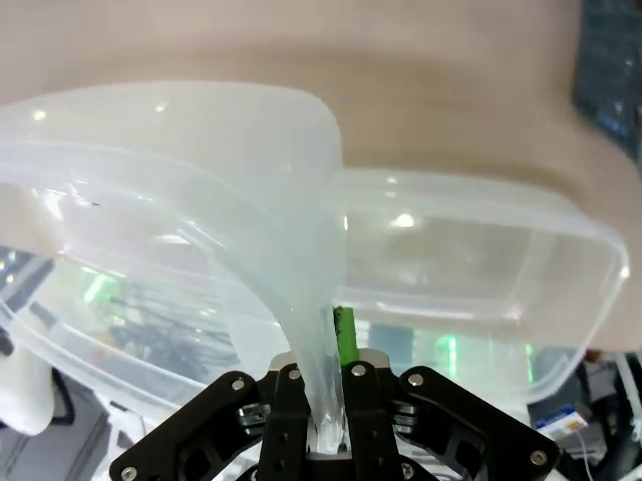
Point 454,67 is how far from the camera?
A: 779 mm B: 248 mm C: 440 mm

B

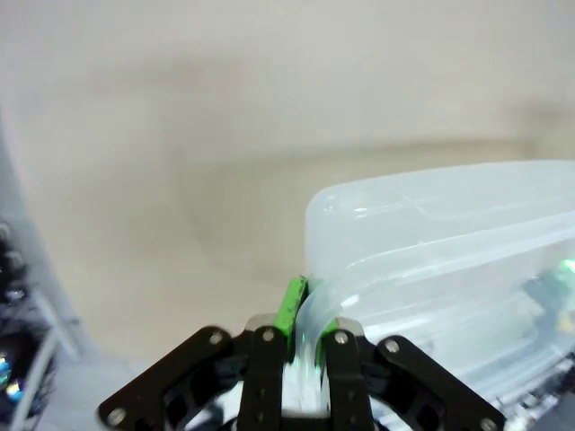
Point 127,278 is how far from the camera?
A: 573 mm B: 1158 mm C: 283 mm

C

